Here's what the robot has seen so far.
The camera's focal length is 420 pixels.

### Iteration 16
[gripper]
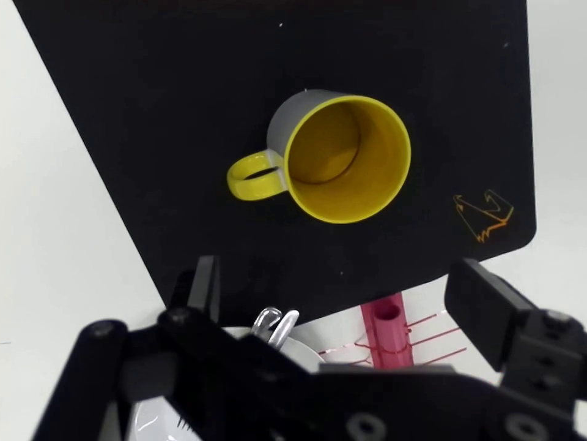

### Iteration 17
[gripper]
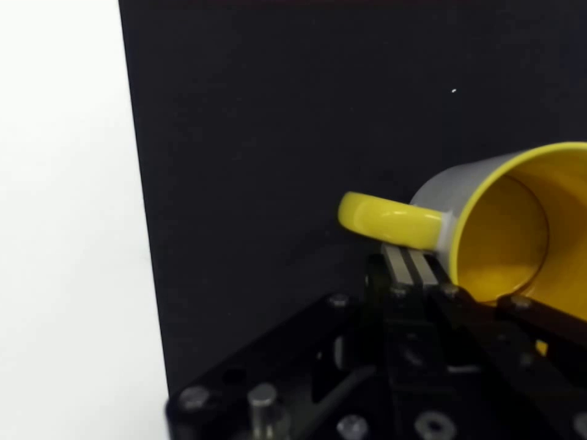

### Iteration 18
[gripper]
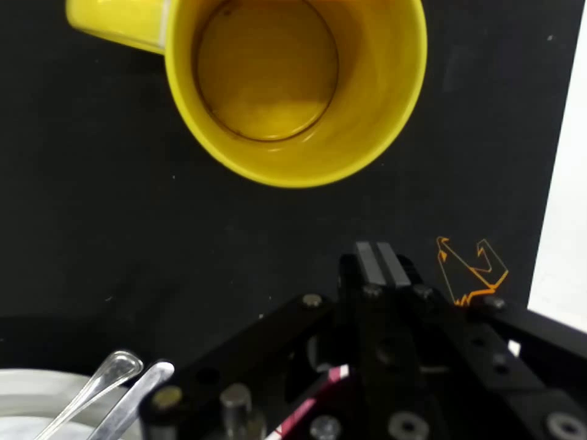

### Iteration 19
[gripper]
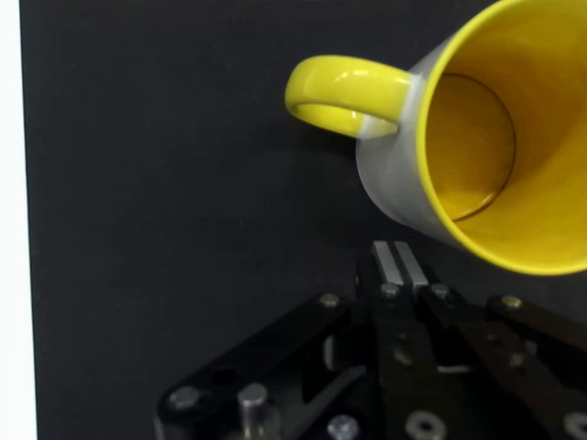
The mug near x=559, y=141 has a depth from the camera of 17 cm.
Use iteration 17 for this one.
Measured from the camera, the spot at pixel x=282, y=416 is 9 cm away.
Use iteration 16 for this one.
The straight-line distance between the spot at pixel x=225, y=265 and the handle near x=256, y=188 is 13 cm.
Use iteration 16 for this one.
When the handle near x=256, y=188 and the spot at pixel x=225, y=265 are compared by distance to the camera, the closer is the handle near x=256, y=188.
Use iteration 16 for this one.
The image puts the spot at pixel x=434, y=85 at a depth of 36 cm.
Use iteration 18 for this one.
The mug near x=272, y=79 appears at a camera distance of 22 cm.
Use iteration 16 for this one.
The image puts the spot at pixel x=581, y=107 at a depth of 40 cm.
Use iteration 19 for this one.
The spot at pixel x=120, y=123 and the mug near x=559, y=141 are 20 cm apart.
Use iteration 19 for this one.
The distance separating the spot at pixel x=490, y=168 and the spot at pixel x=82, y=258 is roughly 21 cm.
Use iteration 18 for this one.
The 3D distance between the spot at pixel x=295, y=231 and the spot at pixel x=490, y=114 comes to 14 cm.
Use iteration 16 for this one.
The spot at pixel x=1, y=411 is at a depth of 40 cm.
